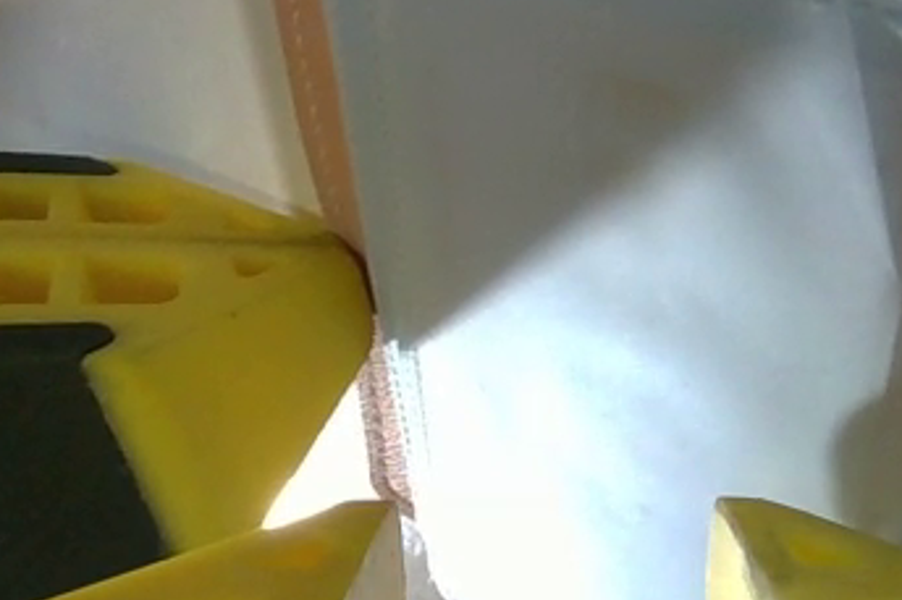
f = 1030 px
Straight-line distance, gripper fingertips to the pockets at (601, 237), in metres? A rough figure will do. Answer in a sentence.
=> Measured at the fingertips, my distance to the pockets at (601, 237) is 0.03 metres.
